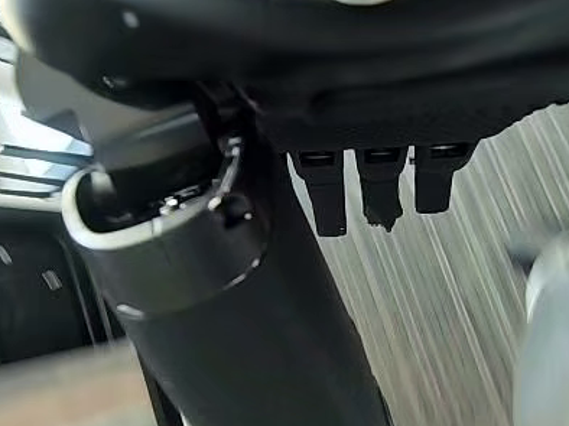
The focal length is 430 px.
Q: Report the depth value at point (400, 254). Answer in cm.
A: 65.5
Q: Would you say point (91, 13) or point (550, 217) is farther from the camera?
A: point (550, 217)
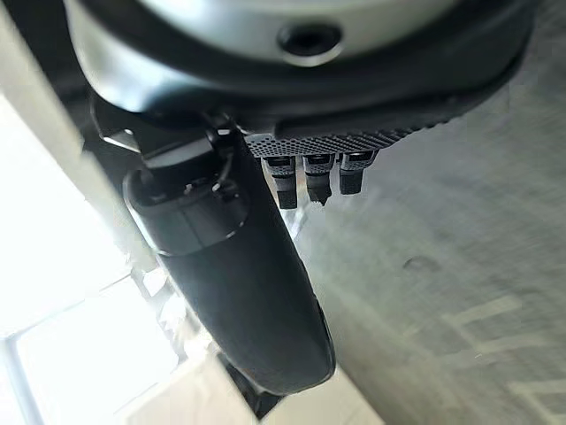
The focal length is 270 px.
Q: Report the depth value at point (416, 226). Answer in cm.
A: 92.5
Q: Would you say point (325, 142) or point (228, 75) is farther from the camera?
A: point (325, 142)
